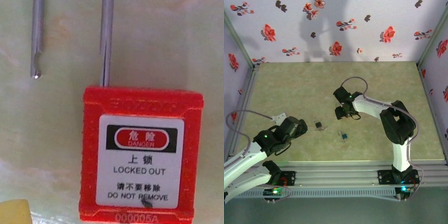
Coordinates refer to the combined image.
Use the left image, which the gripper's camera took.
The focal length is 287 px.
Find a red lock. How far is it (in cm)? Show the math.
Position in the image: (141, 156)
Edges: (82, 153), (197, 160)
Apparent size = sqrt((197 - 82)^2 + (160 - 153)^2) = 115 px
Physical size ≈ 3.8 cm
Distance from the camera = focal length * physical size / apparent size = 287 * 3.8 / 115 = 9.5 cm
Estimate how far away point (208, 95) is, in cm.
11.1
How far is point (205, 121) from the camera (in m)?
0.113
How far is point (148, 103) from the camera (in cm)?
9.1
